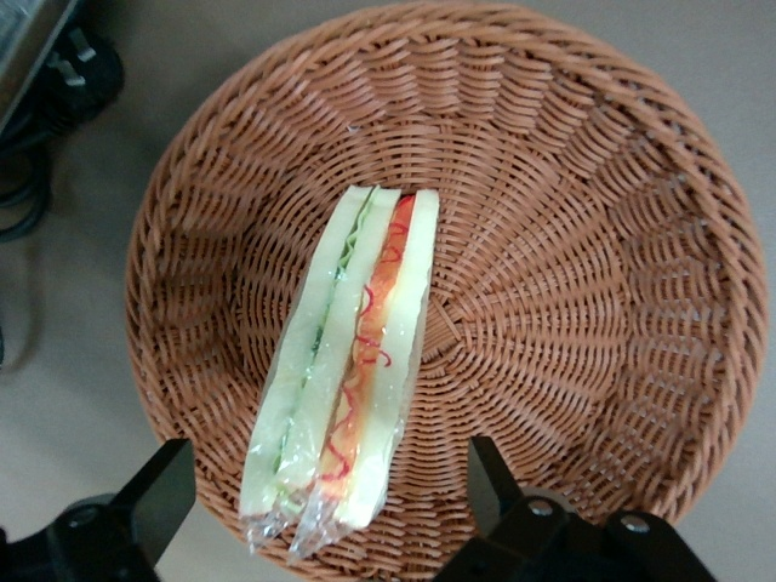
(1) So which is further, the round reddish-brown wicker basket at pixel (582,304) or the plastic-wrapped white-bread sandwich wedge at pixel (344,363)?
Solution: round reddish-brown wicker basket
